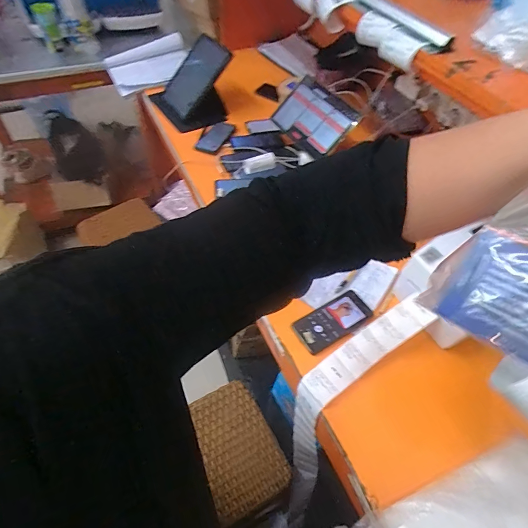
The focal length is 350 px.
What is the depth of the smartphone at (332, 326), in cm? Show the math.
Edge pixels: (301, 341), (363, 302)
Physical size parallel to the image plane ≈ 15.5 cm
Apparent size = √((363 − 301)² + (341 − 302)²) = 73 px
Depth = focal length × physical size ÷ apparent size = 350 × 15.5 ÷ 73 = 74.3 cm
